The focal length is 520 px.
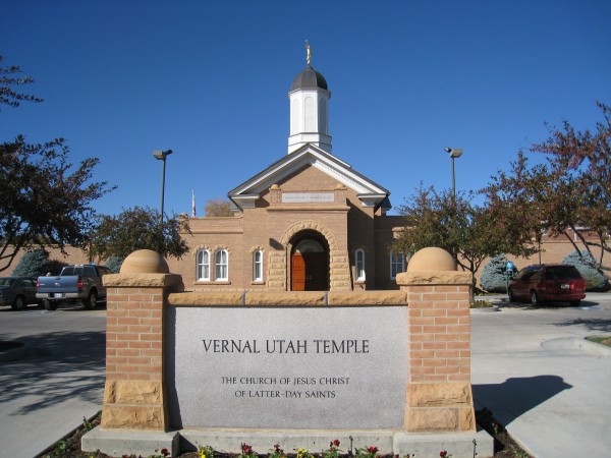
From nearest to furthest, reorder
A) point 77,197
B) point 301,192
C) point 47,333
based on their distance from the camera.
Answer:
point 77,197 → point 47,333 → point 301,192

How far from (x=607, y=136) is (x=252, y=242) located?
18.0 metres

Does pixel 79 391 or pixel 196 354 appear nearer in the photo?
pixel 196 354

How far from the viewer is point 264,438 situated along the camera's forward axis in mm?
5203

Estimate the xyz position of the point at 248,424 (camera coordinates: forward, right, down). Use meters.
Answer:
(5.42, -0.59, 2.05)

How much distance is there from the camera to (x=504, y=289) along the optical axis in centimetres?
3105

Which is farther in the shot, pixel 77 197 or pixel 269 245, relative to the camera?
pixel 269 245

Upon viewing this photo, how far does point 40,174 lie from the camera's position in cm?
1090

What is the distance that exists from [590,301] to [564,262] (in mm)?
9146

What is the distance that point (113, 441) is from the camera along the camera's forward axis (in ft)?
16.8

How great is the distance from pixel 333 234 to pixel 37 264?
20.8 m

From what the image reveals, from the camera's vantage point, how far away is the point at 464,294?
5250 mm

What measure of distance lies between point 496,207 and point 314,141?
796 inches

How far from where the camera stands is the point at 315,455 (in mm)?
5113

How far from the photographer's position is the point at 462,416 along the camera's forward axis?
5195 mm

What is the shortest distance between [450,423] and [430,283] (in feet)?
4.64

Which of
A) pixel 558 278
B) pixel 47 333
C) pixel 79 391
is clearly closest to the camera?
pixel 79 391

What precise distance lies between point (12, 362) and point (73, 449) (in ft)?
18.4

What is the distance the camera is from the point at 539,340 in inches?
484

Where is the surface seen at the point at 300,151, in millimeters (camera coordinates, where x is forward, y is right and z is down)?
(26484, -234, -3973)

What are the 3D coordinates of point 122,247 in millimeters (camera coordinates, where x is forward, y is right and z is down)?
(21703, -7639, 787)

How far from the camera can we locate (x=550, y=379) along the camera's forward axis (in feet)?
26.5

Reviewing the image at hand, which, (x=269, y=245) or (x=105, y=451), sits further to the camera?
(x=269, y=245)
